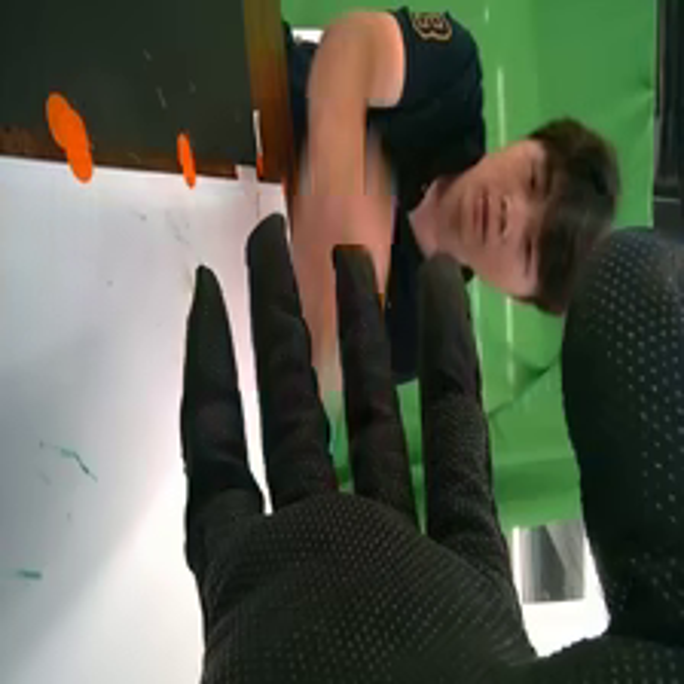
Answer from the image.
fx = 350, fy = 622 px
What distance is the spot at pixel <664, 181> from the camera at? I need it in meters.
roughly 2.25m
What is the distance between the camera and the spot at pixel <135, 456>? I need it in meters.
roughly 0.17m
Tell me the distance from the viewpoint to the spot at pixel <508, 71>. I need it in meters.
roughly 1.23m
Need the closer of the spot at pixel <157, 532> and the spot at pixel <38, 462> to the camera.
the spot at pixel <38, 462>
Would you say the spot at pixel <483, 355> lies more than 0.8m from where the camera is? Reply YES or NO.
YES
